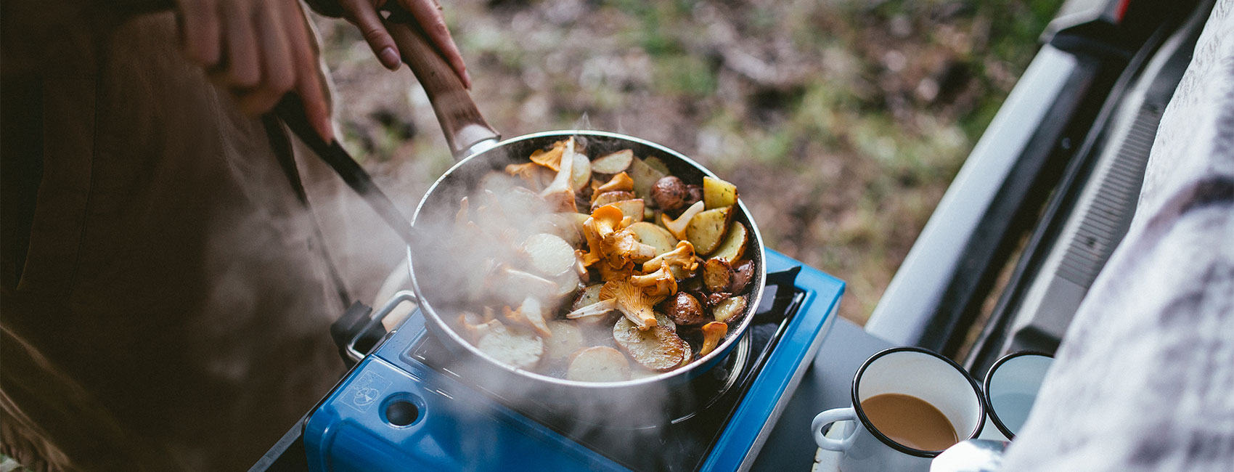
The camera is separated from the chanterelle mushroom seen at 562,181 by 56.9cm.
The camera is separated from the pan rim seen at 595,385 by 43.5cm.
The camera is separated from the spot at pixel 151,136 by 57.7cm.
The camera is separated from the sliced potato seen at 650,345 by 49.9cm.
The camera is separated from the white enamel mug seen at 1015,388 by 53.4cm.
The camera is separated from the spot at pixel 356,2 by 56.2cm.
